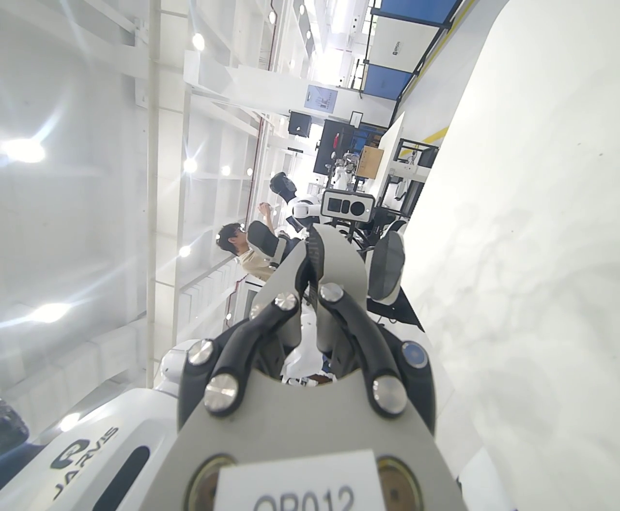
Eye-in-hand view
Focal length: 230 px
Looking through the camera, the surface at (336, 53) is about 484.0 cm away.
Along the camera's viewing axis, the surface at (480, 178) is 34.1 cm out.
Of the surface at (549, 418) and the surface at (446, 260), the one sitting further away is the surface at (446, 260).
